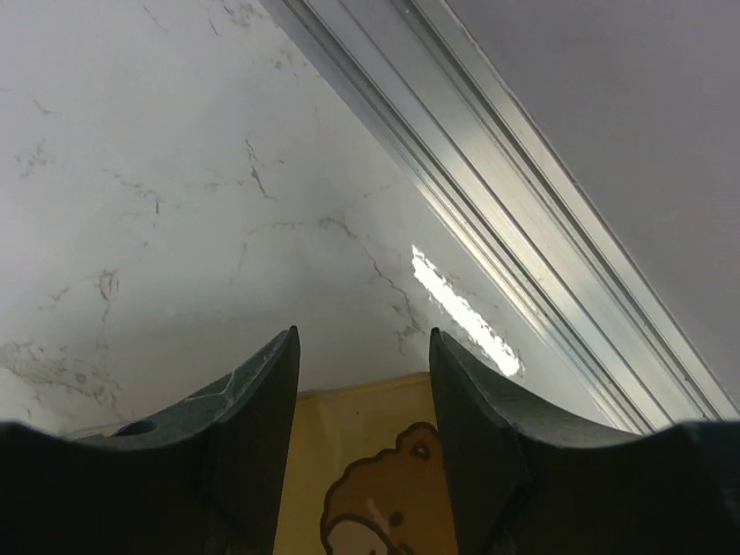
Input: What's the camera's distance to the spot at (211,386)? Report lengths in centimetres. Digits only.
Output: 9.7
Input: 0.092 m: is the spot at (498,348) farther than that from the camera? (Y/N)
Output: Y
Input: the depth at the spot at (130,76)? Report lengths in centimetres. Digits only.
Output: 15.3
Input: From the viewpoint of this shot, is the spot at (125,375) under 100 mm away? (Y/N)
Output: N
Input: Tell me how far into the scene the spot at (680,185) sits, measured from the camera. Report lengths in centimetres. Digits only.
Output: 21.9
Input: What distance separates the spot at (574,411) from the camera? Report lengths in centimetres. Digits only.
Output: 20.5
